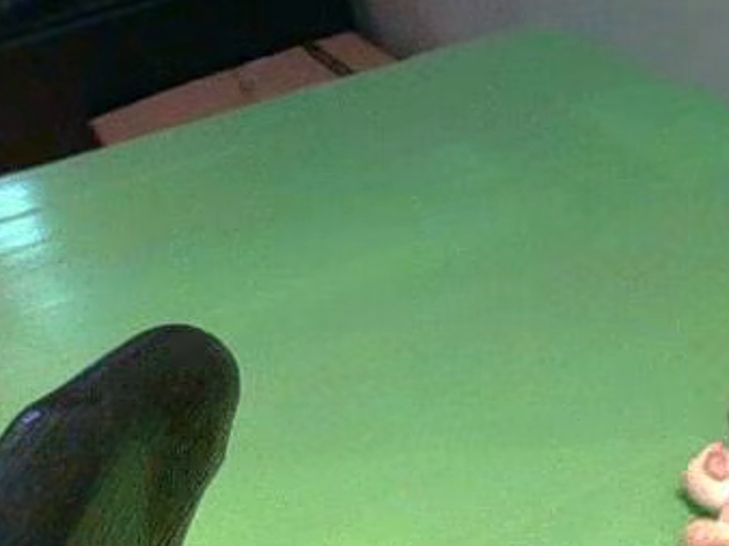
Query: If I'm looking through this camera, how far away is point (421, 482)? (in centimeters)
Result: About 33.2 centimeters.
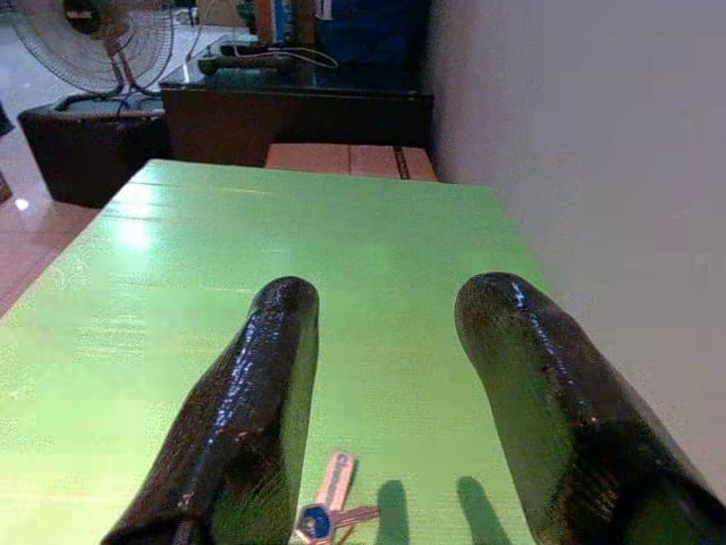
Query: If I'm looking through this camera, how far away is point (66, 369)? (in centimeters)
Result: About 31.1 centimeters.
